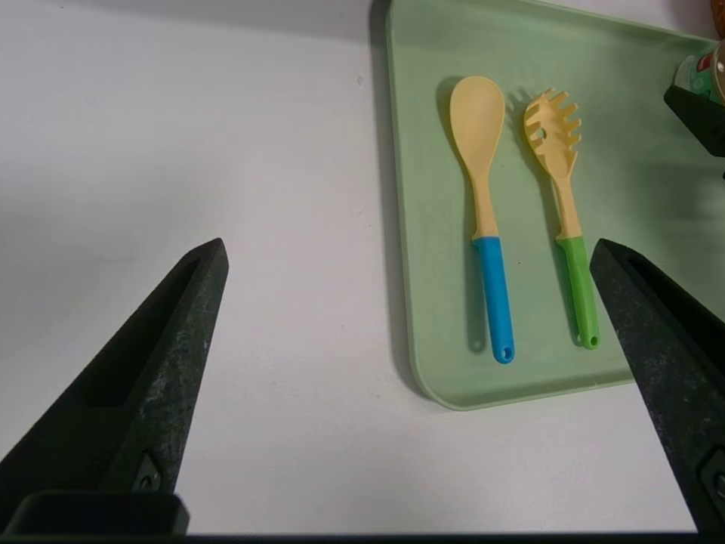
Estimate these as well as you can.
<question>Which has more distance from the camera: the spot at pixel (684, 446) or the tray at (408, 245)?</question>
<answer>The tray at (408, 245).</answer>
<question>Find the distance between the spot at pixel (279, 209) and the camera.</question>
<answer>About 10.7 inches.</answer>
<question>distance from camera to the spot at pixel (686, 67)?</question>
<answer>About 15.1 inches.</answer>
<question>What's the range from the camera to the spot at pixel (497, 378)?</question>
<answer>About 12.1 inches.</answer>
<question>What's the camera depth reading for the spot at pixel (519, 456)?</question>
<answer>About 12.2 inches.</answer>
